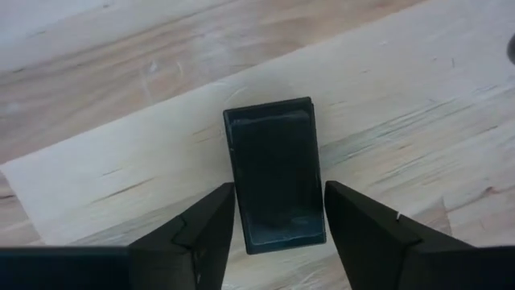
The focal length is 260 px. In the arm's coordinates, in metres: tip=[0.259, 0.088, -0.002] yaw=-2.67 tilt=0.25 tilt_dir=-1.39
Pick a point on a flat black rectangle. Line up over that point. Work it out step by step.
Flat black rectangle: pixel (274, 174)
Going straight down, the gripper lands at: (283, 193)
Error right in the picture ≈ -0.004 m
Error up in the picture ≈ 0.010 m
Picture right, in the arm's axes = (cos(yaw), sin(yaw)) = (cos(-2.67), sin(-2.67)) = (-0.891, -0.454)
Picture up, in the arm's axes = (-sin(yaw), cos(yaw)) = (0.454, -0.891)
Move = error right * picture right + error up * picture up = -0.004 * (-0.891, -0.454) + 0.010 * (0.454, -0.891) = (0.008, -0.007) m
Target = tip + move = (0.259, 0.088) + (0.008, -0.007) = (0.267, 0.081) m
Length of the move = sqrt(0.008^2 + (-0.007)^2) = 0.011 m
Lined up already (within 0.02 m)? 0.011 < 0.02, so yes
